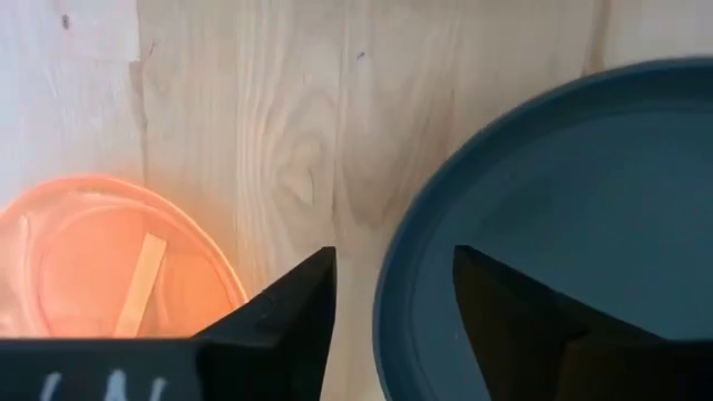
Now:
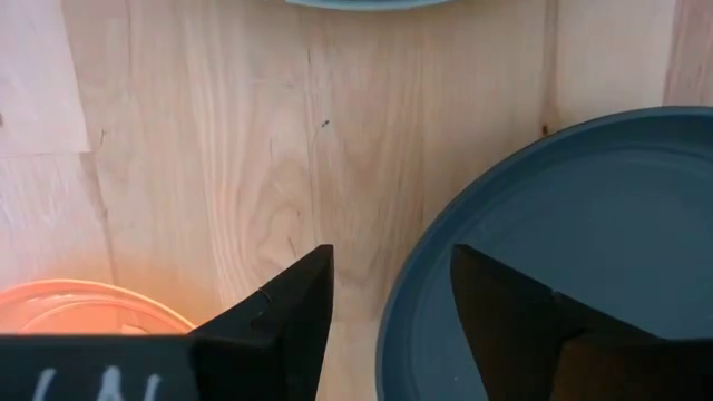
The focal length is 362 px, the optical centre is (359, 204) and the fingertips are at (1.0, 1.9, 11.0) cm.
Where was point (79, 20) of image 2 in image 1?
out of view
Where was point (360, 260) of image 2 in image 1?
[376, 199]
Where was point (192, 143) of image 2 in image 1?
[231, 62]
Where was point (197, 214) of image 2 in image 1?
[227, 134]
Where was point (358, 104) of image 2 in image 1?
[395, 39]
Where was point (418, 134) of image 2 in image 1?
[452, 77]
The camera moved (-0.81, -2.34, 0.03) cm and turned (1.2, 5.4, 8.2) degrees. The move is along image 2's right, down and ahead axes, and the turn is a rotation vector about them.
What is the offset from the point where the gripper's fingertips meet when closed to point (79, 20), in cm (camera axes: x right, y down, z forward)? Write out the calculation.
In image 1: out of view, so can't triangulate
Depth by eye ≈ 14.3 cm
Right of the camera = (x − centre x) × depth / focal length = (79 − 359) × 14.3 / 362 = -11.1 cm
Down from the camera = (y − centre y) × depth / focal length = (20 − 204) × 14.3 / 362 = -7.3 cm
From the fingertips = (right, down, depth) − fingertips = (-11.1, -7.3, 14.3) − (1.0, 1.9, 11.0) = (-12.1, -9.2, 3.3) cm
If I closed now, would that point be between the fingertips? no
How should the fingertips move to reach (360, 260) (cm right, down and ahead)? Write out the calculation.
In image 1: (376, 199)
Lens distortion: small
With the camera's turn undone = (376, 199) rotated by (-1.2, -5.4, -8.2) degrees = (342, 207)
Shift in y = 207 − 260 = -53 px
Pixels from centre = 207 − 204 = 3 px
Depth = (focal length × move down − pixels from centre × move ahead) / shift = (362 × (-2.34) − 3 × 0.03) / (-53) = (-847.08 − 0.09) / (-53) = -847.17 / (-53) = 16.0 cm
Right of the camera = (x − centre x) × depth / focal length = (360 − 359) × 16.0 / 362 = 0.0 cm
Down from the camera = (y − centre y) × depth / focal length = (260 − 204) × 16.0 / 362 = 2.5 cm
From the fingertips = (right, down, depth) − fingertips = (0.0, 2.5, 16.0) − (1.0, 1.9, 11.0) = (-1.0, 0.6, 5.0) cm
If I closed now, would that point be between the fingertips? no
